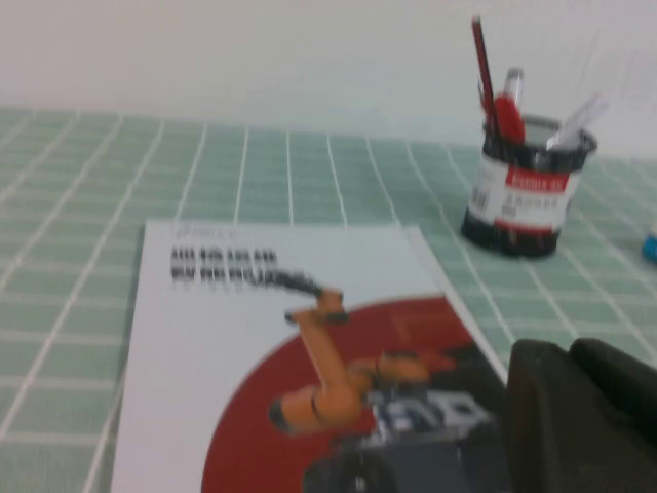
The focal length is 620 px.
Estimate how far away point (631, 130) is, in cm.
80.0
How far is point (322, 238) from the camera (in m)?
0.547
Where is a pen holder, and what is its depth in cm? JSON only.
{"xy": [520, 197], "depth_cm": 53.1}
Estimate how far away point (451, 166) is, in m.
0.752
